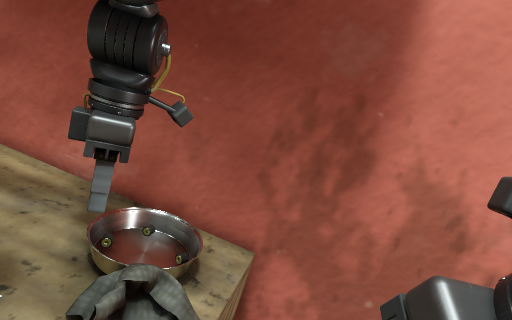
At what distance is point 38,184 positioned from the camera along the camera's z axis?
54.8cm

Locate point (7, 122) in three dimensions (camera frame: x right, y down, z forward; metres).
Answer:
(-0.507, -0.077, 0.648)

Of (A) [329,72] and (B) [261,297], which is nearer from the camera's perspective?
(A) [329,72]

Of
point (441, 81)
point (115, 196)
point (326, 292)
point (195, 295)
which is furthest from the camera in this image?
point (115, 196)

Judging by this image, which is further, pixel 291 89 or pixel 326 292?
pixel 326 292

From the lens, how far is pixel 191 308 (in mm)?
331

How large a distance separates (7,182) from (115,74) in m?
0.33

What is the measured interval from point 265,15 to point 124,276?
0.40 m

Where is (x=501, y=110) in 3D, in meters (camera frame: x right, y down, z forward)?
(0.330, -0.067, 0.427)

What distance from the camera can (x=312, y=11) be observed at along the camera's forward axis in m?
0.47

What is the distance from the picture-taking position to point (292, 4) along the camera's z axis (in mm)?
472

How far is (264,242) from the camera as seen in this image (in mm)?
545

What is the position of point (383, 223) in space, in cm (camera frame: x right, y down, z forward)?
(19.7, 9.8, 49.0)

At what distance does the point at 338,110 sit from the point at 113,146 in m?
0.32

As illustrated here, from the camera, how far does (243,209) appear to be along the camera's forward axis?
54.6 centimetres

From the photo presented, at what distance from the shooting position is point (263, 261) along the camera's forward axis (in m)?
0.55

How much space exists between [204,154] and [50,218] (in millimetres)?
247

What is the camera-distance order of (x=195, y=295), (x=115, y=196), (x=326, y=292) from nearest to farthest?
(x=195, y=295)
(x=326, y=292)
(x=115, y=196)

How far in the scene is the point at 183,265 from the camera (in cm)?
39.0

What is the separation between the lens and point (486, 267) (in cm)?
46.2

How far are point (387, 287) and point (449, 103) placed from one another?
294 mm

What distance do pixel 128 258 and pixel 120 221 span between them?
0.07 meters

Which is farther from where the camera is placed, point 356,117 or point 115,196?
point 115,196
